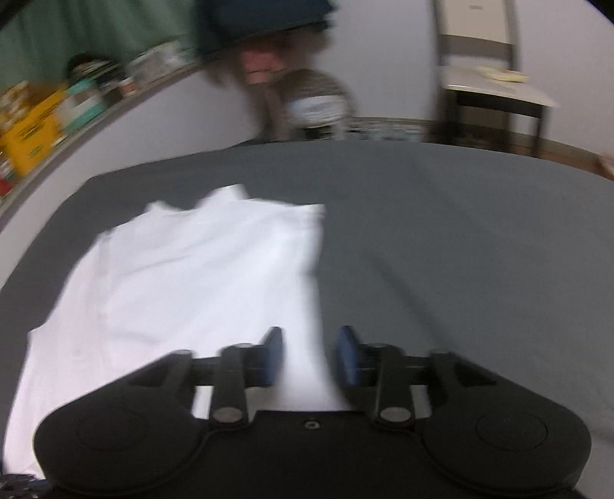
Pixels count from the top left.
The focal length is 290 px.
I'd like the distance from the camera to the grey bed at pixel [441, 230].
As far as I can tell, the grey bed at pixel [441, 230] is 21.2 centimetres from the camera.

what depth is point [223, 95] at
The distance between the lens and point [223, 95] is 105.5 centimetres.

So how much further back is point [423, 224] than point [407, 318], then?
The extra depth of point [423, 224] over point [407, 318] is 4.5 centimetres.

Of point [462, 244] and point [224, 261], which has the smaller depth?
Of point [462, 244] and point [224, 261], the lower depth value goes to point [462, 244].

